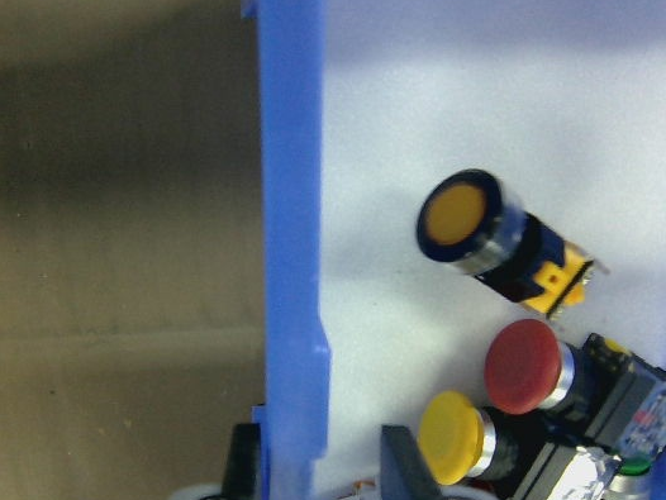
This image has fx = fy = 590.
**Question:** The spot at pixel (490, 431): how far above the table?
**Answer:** 1.5 inches

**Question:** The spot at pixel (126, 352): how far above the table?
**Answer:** 0.0 inches

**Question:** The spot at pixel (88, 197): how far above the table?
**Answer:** 0.0 inches

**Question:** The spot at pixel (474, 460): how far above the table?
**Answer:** 1.8 inches

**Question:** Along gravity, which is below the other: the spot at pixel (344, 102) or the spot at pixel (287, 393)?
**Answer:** The spot at pixel (344, 102)

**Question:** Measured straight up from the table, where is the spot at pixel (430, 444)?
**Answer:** 1.0 inches

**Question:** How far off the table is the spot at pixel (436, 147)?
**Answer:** 0.7 inches

